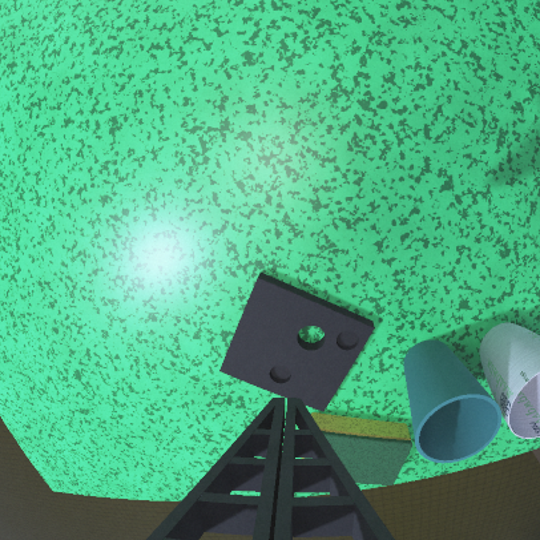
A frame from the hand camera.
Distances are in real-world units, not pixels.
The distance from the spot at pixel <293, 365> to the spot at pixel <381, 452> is 0.123 m.
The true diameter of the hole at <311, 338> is 0.023 m.
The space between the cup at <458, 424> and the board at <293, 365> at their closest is 0.043 m.
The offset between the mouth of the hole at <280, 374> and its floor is 0.007 m.
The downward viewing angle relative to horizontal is 71°.
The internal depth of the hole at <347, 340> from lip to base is 0.006 m.
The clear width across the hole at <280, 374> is 0.019 m.
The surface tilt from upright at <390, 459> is 90°.
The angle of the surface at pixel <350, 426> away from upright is 1°.
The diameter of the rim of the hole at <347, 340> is 0.019 m.
